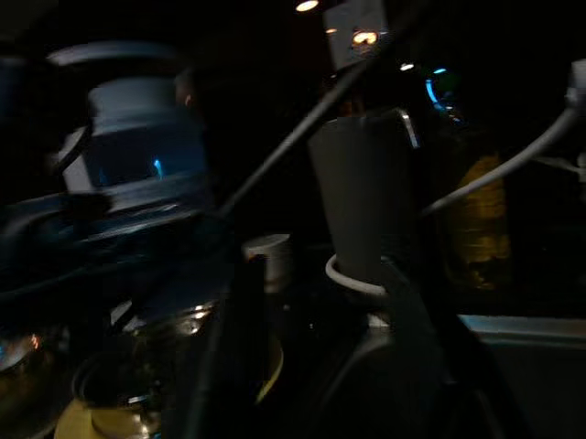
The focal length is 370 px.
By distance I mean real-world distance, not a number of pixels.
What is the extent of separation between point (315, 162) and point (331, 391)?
26.0cm

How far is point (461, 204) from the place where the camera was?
0.44m

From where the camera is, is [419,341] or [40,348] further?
[40,348]

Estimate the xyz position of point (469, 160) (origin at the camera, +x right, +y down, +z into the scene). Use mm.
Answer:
(205, -59, 429)

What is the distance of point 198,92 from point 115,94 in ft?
0.59

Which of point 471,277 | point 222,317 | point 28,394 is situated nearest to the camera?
point 222,317

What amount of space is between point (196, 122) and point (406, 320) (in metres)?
0.56

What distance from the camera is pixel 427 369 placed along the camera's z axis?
7.1 cm

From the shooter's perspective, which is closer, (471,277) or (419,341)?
(419,341)

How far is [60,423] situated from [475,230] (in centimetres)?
47.5

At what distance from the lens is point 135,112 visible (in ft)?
1.66

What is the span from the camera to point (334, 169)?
43.6 centimetres

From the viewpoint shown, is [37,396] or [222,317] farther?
[37,396]

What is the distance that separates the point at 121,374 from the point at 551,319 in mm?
436

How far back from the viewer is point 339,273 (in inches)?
19.46

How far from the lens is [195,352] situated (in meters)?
0.07

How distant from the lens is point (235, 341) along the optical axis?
0.07m

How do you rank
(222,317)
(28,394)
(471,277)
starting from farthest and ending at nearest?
(471,277) → (28,394) → (222,317)

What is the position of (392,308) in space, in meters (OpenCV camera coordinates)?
(0.024, 0.024, 0.091)

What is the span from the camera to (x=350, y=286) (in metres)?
0.44

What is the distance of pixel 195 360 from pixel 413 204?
0.42 meters

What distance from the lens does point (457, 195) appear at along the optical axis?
0.41 meters

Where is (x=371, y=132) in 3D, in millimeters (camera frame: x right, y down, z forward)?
(86, -87, 407)
